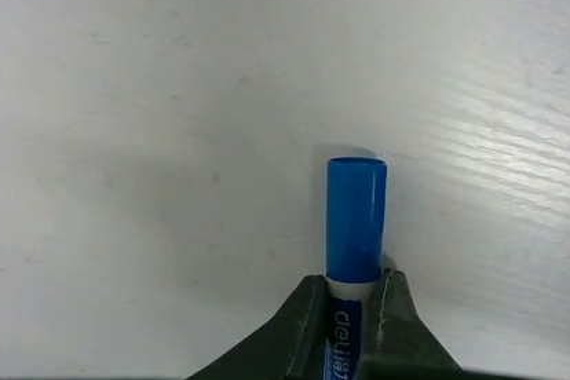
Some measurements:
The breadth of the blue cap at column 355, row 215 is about 14 mm.
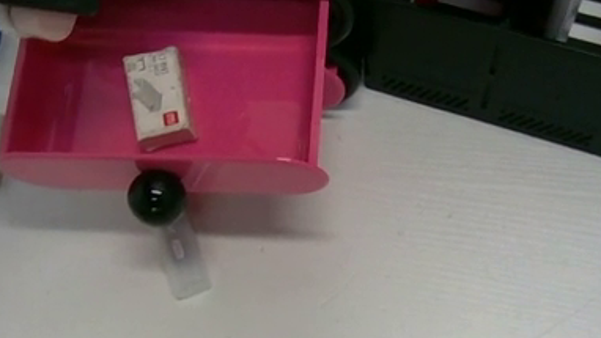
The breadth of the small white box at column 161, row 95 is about 30 mm.
